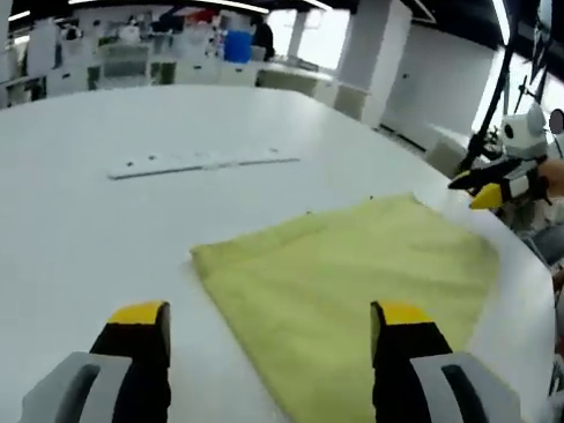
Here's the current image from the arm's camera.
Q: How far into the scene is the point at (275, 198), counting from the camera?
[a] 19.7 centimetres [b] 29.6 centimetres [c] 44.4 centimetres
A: b
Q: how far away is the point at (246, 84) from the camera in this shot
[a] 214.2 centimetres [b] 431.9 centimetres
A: a
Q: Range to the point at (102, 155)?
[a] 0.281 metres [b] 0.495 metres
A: a
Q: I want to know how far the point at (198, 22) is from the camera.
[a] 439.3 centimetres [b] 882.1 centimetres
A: a
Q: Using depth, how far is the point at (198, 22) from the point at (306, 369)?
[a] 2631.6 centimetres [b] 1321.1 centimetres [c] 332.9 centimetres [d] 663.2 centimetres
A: d
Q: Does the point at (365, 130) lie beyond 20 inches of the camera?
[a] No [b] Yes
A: b
